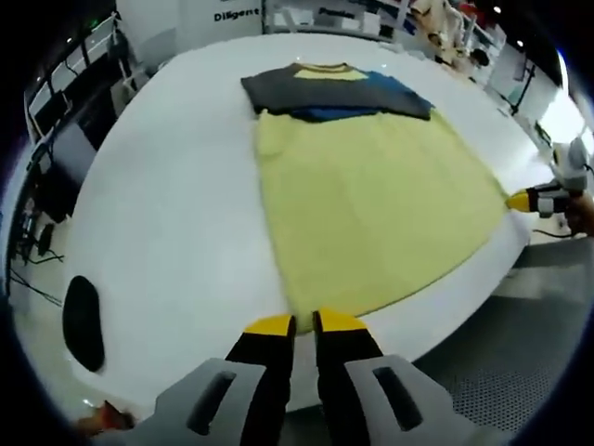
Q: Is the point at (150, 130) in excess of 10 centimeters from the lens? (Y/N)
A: Y
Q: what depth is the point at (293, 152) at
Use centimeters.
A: Around 18.9 centimeters.
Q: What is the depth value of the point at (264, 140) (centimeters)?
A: Depth: 19.5 centimeters.
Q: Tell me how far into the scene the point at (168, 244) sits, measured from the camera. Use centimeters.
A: Around 14.1 centimeters.
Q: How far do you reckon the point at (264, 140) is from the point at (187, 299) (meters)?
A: About 0.168 meters, straight-line.
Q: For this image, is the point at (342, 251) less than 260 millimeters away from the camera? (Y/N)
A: Y
